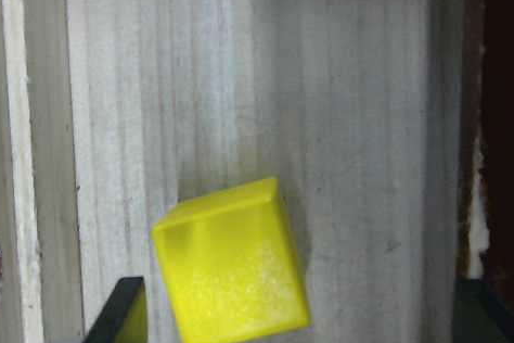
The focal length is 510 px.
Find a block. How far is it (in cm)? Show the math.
Pixel: (227, 251)
Edge pixels: (166, 284), (296, 249)
Size in the image = sqrt((296 - 166)^2 + (284 - 249)^2) = 135 px
Physical size: about 5.1 cm
Depth = focal length * physical size / size in the image = 510 * 5.1 / 135 = 19.3 cm
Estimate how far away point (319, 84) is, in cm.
23.3
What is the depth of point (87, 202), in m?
0.24
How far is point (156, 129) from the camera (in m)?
0.24
